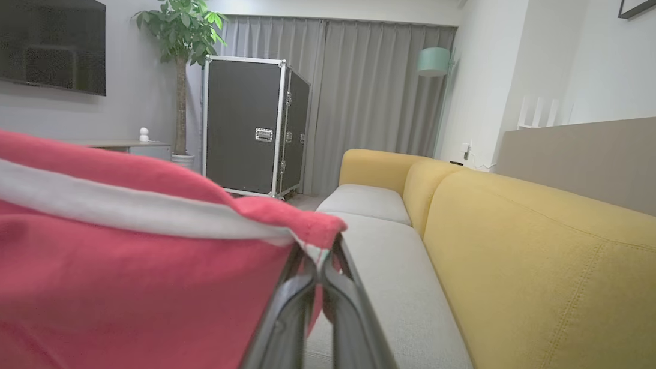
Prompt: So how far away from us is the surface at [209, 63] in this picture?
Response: Approximately 2.58 meters.

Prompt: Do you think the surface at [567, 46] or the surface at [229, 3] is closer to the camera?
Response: The surface at [567, 46].

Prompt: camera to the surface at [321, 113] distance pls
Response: Approximately 3.60 meters.

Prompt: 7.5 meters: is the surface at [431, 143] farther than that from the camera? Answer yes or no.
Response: No.

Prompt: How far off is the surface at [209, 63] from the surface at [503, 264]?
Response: Approximately 2.68 meters.

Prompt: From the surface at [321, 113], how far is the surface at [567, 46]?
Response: Approximately 2.44 meters.

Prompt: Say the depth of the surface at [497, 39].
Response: Approximately 1.90 meters.

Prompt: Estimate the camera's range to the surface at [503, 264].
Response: Approximately 0.62 meters.

